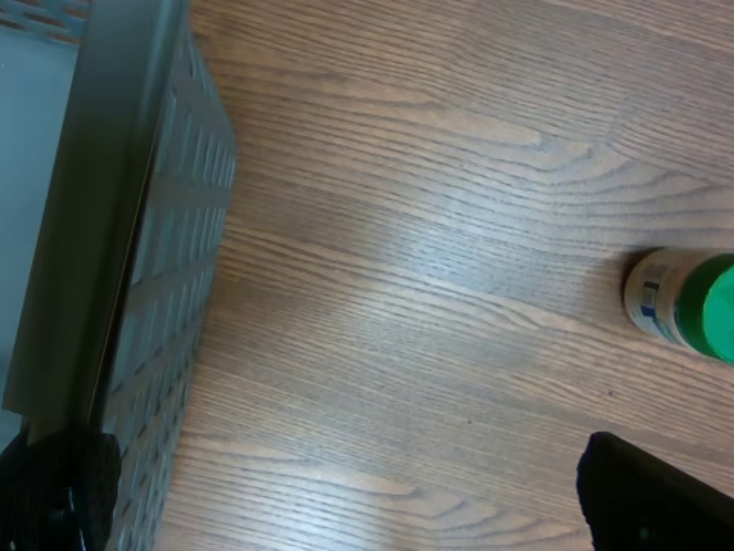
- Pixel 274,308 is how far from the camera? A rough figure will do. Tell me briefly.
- 37 centimeters from the camera.
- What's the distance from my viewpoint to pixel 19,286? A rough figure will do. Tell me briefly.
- Looks like 35 centimeters.
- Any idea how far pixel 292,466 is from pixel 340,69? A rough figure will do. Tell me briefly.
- Just about 30 centimeters.
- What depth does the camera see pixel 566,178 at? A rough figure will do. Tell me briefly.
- It's about 37 centimeters away.
